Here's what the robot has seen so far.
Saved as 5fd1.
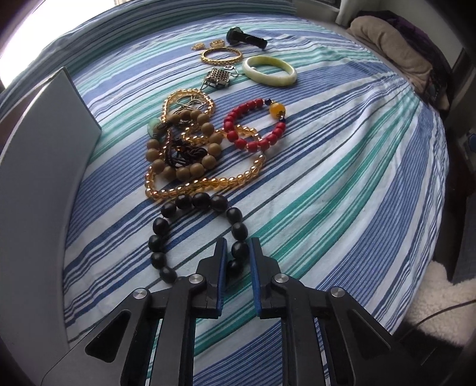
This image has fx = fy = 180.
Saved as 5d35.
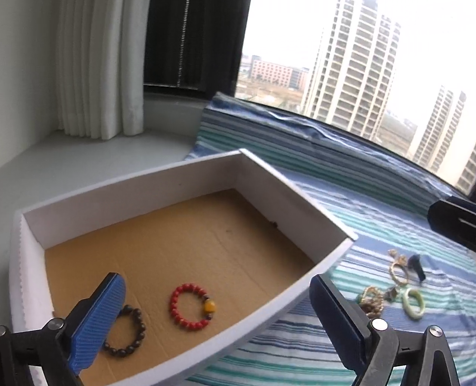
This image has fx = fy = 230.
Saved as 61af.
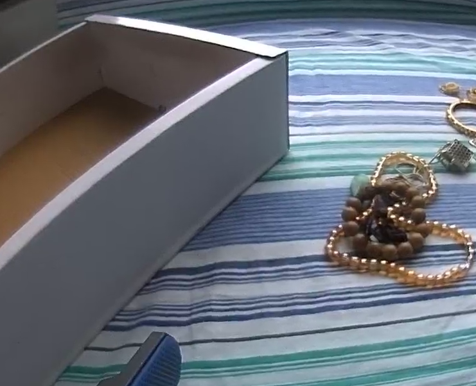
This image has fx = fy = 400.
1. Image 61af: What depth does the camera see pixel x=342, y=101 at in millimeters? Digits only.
416
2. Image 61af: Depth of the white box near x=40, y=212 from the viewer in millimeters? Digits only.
200
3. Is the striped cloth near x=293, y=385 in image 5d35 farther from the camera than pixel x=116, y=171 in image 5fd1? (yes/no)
Yes
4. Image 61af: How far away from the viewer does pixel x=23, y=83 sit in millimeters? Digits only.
422
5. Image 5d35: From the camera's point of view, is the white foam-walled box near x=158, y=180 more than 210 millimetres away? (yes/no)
Yes
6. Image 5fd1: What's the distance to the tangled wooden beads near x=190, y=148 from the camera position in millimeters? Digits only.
147
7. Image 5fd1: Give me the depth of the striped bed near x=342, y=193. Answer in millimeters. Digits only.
147
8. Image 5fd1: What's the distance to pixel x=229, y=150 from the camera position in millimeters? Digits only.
158
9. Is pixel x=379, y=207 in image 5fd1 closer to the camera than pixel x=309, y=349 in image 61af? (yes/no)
Yes
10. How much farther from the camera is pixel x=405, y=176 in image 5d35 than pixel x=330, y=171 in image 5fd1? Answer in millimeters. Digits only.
496
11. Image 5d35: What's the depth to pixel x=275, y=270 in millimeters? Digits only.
383
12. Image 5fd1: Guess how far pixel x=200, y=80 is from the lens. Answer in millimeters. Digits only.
201
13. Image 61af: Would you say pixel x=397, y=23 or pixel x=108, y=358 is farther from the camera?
pixel x=397, y=23
